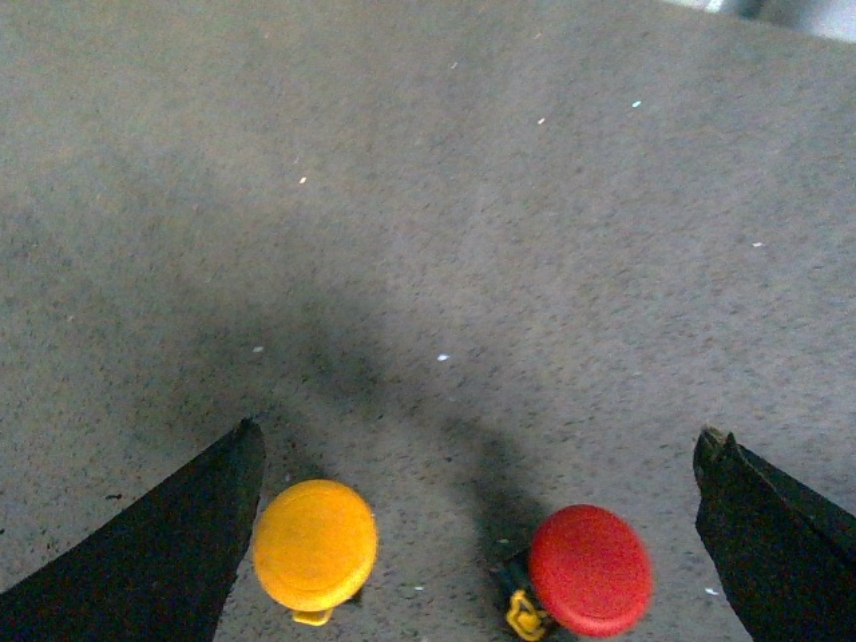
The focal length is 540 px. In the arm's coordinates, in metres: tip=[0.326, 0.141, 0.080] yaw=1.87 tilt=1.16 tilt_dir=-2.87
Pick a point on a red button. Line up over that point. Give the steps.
Red button: pixel (590, 570)
Spot straight below the gripper: (419, 587)
Gap right in the picture ≈ 0.047 m
Gap up in the picture ≈ -0.006 m, ignoring height (the point only appears above the landing spot because of the viewpoint)
Picture right, in the arm's axes = (cos(yaw), sin(yaw)) = (cos(1.87), sin(1.87)) = (-0.295, 0.956)
Picture up, in the arm's axes = (-sin(yaw), cos(yaw)) = (-0.956, -0.295)
Move = gap right × picture right + gap up × picture up = 0.047 × (-0.295, 0.956) + (-0.006) × (-0.956, -0.295) = (-0.008, 0.047) m
New position = tip + move = (0.326, 0.141) + (-0.008, 0.047) = (0.318, 0.188) m
Distance to move = √((-0.008)² + 0.047²) = 0.048 m
Lined up before the move (within 0.02 m)? 0.048 ≥ 0.02, so no
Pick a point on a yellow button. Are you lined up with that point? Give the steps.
Yellow button: pixel (316, 546)
Spot straight below the gripper: (419, 587)
Gap right in the picture ≈ -0.035 m
Gap up in the picture ≈ -0.002 m
Picture right, in the arm's axes = (cos(yaw), sin(yaw)) = (cos(1.87), sin(1.87)) = (-0.295, 0.956)
Picture up, in the arm's axes = (-sin(yaw), cos(yaw)) = (-0.956, -0.295)
Move = gap right × picture right + gap up × picture up = -0.035 × (-0.295, 0.956) + (-0.002) × (-0.956, -0.295) = (0.012, -0.033) m
New position = tip + move = (0.326, 0.141) + (0.012, -0.033) = (0.338, 0.108) m
Distance to move = √(0.012² + (-0.033)²) = 0.035 m
Lined up (within 0.02 m)? 0.035 ≥ 0.02, so no
